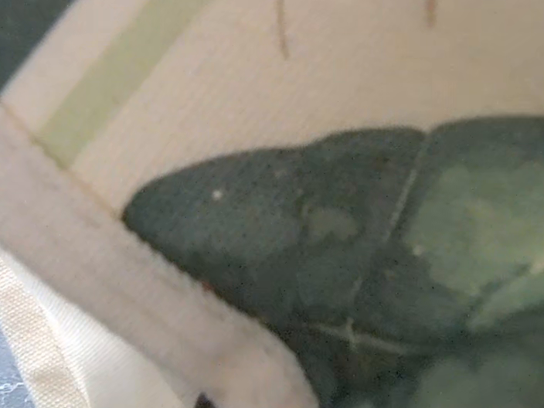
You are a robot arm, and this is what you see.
### Could you work out the distance between point (271,226) and point (139,188) in m? Digits only.
0.016

### camera to point (417,171) distance pls
In m, please. Digits only.
0.061

### What's the depth of point (28,110) in this frame in m? Digits only.
0.057

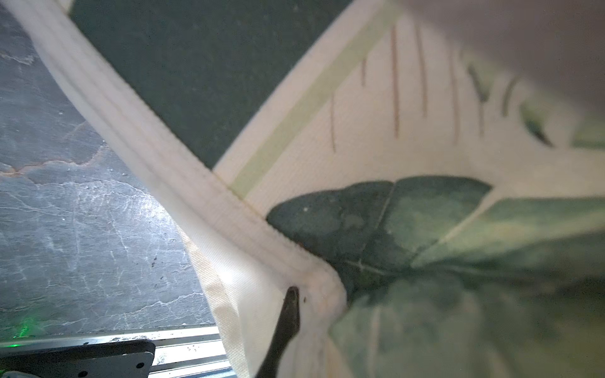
### Could you work out the distance between point (185,334) and point (71,147) in m? Digits only.
0.191

### camera to point (96,154) distance pls
In m, please. Digits only.
0.150

### What's the depth of point (185,334) in this frame in m? Digits only.
0.222

